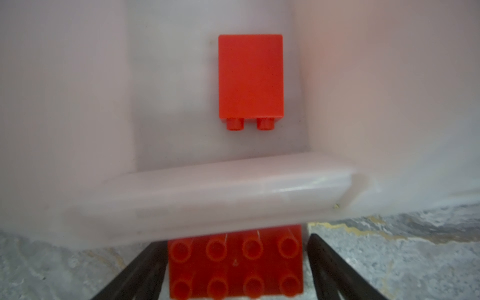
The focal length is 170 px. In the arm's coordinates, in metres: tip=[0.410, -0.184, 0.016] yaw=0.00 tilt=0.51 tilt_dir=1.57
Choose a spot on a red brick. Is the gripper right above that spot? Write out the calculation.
Red brick: pixel (235, 265)
Where the gripper would land: (236, 244)
Offset right in the image ≈ -0.001 m
Offset up in the image ≈ -0.001 m
Image right, in the arm's axes = (cos(yaw), sin(yaw)) = (cos(0.00), sin(0.00)) = (1.000, 0.000)
Image up, in the arm's axes = (-sin(yaw), cos(yaw)) = (0.000, 1.000)
Move = offset right × image right + offset up × image up = -0.001 × (1.000, 0.000) + (-0.001) × (0.000, 1.000) = (-0.001, -0.001) m
Goal = tip + move = (0.410, -0.184) + (-0.001, -0.001) = (0.409, -0.185) m
Distance to move = √((-0.001)² + (-0.001)²) = 0.001 m
Lined up (within 0.02 m)? 0.001 < 0.02, so yes
